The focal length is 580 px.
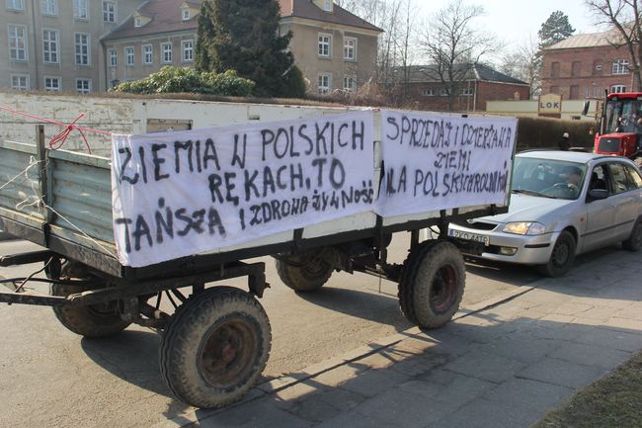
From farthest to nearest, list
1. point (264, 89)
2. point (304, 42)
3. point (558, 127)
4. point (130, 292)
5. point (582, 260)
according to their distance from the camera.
point (304, 42) > point (558, 127) > point (264, 89) > point (582, 260) > point (130, 292)

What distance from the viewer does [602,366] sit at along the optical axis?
479 cm

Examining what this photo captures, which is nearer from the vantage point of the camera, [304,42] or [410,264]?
[410,264]

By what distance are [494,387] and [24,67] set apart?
187ft

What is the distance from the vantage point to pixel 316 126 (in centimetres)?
429

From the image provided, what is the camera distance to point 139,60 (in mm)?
55188

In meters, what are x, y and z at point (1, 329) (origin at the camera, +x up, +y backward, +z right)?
(-1.08, -5.46, -2.99)

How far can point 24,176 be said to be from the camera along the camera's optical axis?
420 centimetres

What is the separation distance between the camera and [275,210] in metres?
4.04

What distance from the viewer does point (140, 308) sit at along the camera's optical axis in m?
4.09

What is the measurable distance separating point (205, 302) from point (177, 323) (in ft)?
0.73

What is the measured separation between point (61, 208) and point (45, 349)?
1.79 m

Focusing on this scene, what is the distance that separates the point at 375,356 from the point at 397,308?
5.21ft

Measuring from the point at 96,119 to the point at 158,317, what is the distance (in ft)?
11.0

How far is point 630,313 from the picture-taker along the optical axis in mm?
6348

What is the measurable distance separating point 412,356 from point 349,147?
6.33ft

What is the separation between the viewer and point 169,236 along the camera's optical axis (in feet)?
11.3

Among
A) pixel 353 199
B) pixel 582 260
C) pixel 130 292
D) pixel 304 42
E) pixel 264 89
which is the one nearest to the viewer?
pixel 130 292

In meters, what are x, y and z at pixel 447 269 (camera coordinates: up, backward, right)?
(-0.57, -6.00, 1.30)

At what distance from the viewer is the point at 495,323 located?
19.8 feet

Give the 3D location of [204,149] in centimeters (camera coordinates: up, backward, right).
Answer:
(40, -362, -72)

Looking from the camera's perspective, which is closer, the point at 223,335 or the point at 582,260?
the point at 223,335

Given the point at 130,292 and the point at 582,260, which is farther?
the point at 582,260
